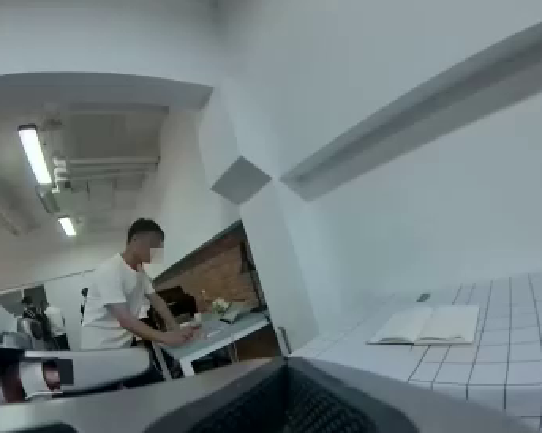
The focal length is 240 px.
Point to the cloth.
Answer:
(541, 364)

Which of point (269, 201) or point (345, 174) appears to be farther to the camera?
point (269, 201)

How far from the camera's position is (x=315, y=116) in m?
1.022

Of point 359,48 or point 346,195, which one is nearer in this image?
point 359,48

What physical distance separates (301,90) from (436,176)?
0.716m

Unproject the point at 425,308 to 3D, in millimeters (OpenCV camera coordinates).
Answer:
(498, 294, 643)

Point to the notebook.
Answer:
(429, 326)

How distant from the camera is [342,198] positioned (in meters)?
1.133

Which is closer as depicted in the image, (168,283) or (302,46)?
(302,46)

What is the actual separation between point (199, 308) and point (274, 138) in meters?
1.985

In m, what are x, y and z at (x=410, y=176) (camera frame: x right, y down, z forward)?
(0.557, -0.171, 0.869)

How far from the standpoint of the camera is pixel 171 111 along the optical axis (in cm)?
259.8

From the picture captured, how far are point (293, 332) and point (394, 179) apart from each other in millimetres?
945

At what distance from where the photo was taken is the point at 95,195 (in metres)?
3.797

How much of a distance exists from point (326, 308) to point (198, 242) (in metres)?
1.509

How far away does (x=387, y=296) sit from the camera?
3.158 feet

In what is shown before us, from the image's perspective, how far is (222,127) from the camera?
1.306 m

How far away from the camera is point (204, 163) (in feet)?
4.923

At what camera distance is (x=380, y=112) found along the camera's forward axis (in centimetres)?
81.8
